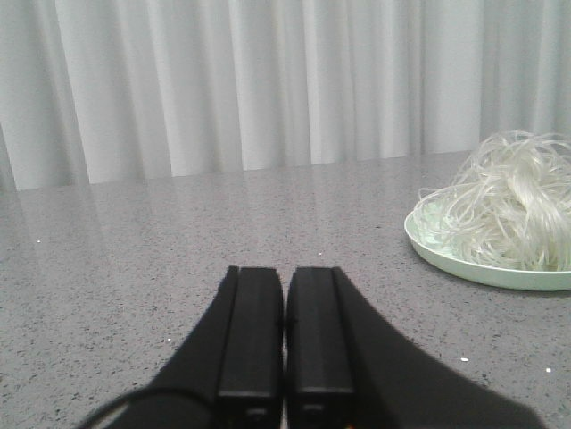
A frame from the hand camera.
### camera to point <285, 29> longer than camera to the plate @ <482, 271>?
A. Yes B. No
A

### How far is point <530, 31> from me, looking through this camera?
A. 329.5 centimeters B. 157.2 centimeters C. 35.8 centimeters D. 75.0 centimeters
D

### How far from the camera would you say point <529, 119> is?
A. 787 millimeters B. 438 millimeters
A

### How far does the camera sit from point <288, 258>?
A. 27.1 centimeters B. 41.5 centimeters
B

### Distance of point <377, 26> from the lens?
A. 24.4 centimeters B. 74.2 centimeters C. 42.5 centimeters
B

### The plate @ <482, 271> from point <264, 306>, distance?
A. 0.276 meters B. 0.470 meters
A

